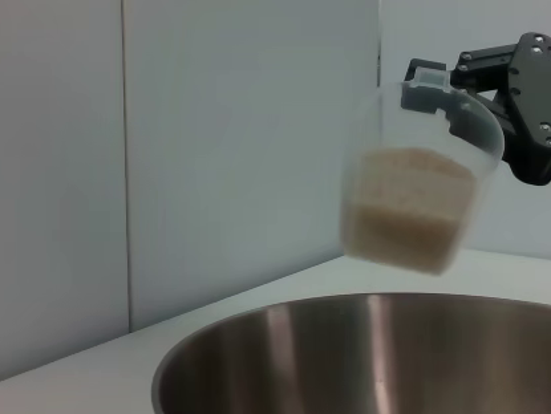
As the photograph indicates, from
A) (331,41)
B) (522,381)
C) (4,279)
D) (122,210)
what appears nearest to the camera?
(522,381)

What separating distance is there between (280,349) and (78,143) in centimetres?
30.5

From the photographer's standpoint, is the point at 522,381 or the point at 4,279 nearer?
the point at 522,381

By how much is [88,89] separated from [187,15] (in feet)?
0.404

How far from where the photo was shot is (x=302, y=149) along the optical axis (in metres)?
0.820

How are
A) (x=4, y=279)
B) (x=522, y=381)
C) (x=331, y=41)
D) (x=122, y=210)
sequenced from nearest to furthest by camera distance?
1. (x=522, y=381)
2. (x=4, y=279)
3. (x=122, y=210)
4. (x=331, y=41)

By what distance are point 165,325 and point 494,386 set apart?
1.189 feet

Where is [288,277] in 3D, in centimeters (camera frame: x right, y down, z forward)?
(1.3, 7.1, 81.6)

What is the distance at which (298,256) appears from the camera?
0.842 metres

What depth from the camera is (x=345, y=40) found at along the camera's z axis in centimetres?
86.2

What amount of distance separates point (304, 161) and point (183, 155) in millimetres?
186

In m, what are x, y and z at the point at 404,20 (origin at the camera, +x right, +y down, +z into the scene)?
(0.144, -0.210, 0.922)

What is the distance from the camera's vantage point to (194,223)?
698 mm

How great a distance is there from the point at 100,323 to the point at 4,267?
0.107 meters

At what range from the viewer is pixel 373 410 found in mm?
347

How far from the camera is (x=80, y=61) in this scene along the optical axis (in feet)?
1.867

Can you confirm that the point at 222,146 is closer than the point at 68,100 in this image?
No

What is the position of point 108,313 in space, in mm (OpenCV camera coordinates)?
(-131, 84, 627)

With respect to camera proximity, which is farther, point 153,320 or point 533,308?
point 153,320

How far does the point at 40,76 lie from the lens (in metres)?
0.542

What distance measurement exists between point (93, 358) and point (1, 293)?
0.085m

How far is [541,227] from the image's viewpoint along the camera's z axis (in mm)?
883

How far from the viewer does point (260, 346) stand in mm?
324
